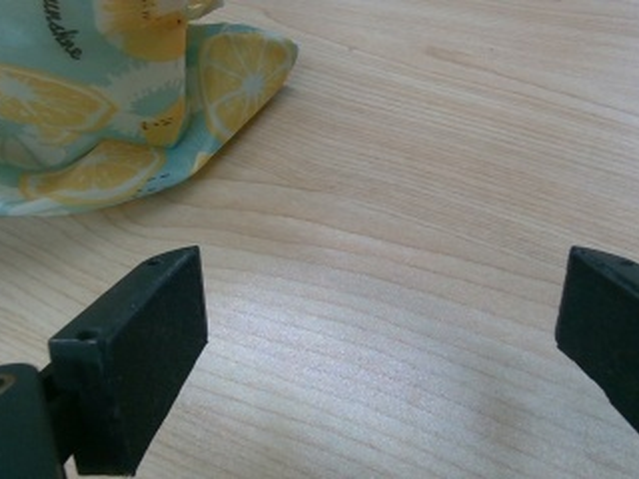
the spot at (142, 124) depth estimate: 15.8 cm
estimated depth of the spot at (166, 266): 8.8 cm
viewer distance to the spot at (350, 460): 12.1 cm
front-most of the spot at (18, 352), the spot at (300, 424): the spot at (300, 424)
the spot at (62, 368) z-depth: 6.4 cm
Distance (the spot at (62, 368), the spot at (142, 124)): 11.5 cm
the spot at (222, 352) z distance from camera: 14.2 cm
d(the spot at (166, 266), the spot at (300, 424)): 6.8 cm
